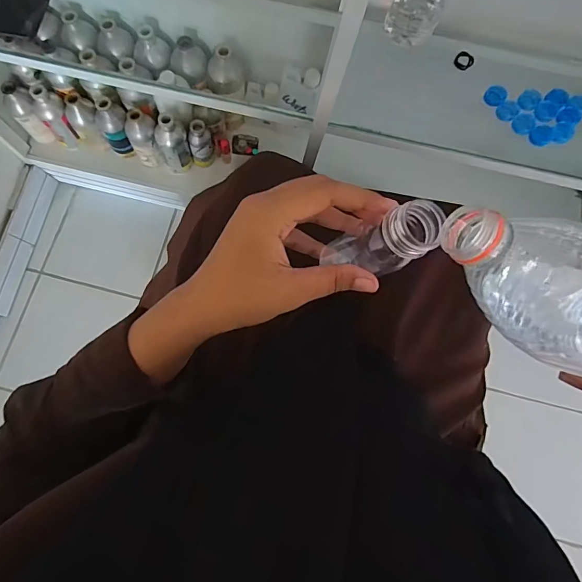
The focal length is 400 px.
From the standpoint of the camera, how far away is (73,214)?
42.89 inches

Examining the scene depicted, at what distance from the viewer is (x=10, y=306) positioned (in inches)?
38.68

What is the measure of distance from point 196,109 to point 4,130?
1.538ft

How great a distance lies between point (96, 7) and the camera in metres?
0.81

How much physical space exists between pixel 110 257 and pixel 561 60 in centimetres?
121.4

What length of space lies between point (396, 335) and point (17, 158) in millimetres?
1020

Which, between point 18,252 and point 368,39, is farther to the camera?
point 18,252

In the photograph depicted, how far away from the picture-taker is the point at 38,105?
2.698 feet

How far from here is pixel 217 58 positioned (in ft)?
2.63

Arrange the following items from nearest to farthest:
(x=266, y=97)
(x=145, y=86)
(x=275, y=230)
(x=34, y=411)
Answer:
(x=275, y=230), (x=34, y=411), (x=145, y=86), (x=266, y=97)

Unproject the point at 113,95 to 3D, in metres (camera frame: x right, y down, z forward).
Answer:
(-0.406, -0.447, 0.838)

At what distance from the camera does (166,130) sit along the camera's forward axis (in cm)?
82.7

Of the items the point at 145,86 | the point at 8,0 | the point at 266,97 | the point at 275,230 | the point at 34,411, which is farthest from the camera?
the point at 266,97

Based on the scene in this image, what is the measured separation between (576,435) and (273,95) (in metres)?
0.85

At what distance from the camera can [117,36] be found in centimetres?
80.2

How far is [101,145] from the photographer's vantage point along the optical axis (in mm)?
938

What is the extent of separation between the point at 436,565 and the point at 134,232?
1.16 meters

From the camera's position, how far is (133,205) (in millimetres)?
1224

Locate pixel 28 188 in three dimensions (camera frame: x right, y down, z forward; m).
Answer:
(-0.696, -0.276, 0.989)

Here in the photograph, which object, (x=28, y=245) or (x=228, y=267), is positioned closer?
(x=228, y=267)

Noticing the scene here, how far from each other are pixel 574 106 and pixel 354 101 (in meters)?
0.37

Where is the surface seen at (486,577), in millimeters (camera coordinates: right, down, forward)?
(138, 202, 329)

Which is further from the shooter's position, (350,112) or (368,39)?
(350,112)
